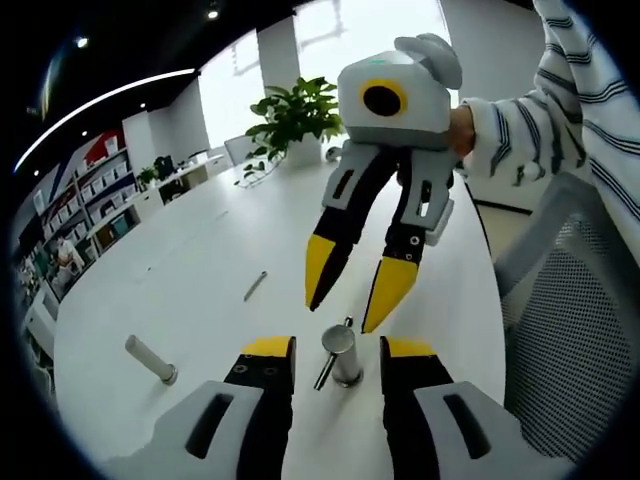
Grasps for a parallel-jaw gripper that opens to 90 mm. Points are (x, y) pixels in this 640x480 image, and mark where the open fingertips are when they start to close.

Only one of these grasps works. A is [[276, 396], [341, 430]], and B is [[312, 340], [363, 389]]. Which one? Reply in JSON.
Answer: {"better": "B", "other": "misses"}

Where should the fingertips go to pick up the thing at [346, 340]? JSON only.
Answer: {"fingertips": [[312, 350], [352, 387]]}

